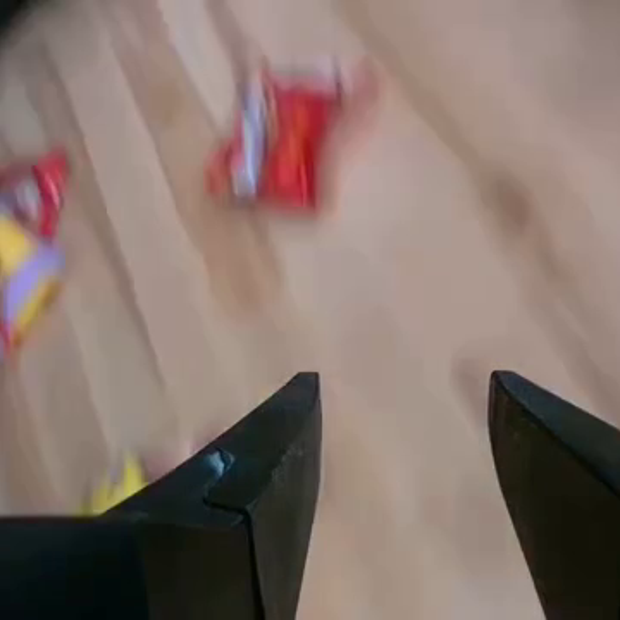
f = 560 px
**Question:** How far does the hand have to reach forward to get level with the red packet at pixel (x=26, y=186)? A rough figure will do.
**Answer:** approximately 11 in

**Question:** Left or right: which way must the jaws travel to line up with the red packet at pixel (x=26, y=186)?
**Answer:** left

